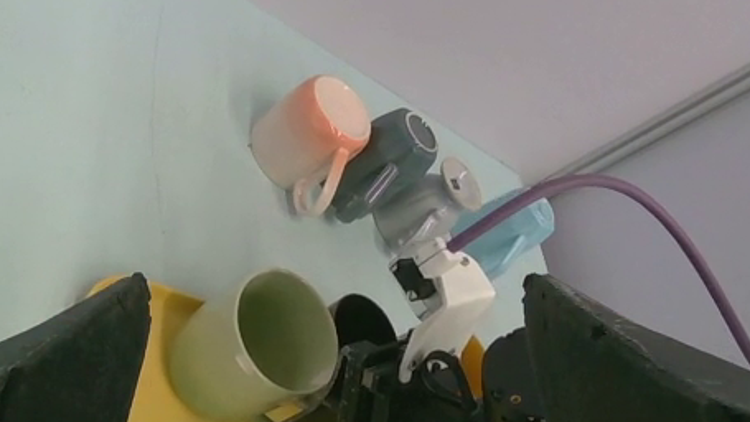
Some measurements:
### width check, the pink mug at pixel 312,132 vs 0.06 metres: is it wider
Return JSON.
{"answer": true}

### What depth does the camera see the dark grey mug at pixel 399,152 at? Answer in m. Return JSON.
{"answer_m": 0.627}

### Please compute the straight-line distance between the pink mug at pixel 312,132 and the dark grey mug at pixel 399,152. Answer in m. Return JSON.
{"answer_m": 0.095}

